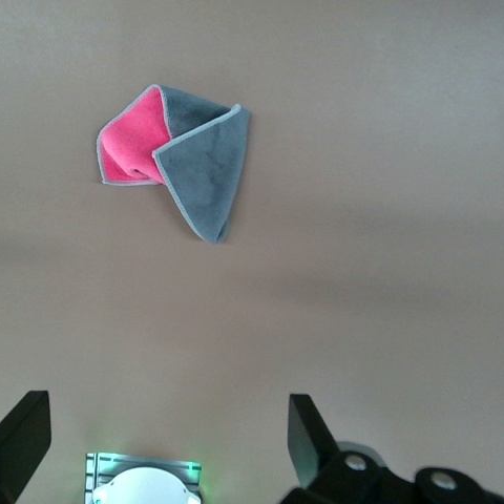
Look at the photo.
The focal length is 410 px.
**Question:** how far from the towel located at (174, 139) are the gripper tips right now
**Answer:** I'd put it at 36.9 cm.

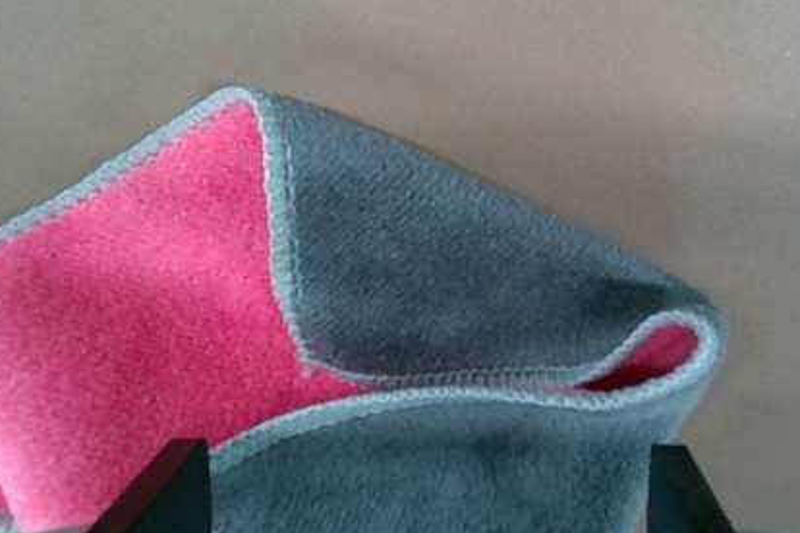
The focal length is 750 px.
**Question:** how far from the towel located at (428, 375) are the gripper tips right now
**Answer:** I'd put it at 2.0 cm.

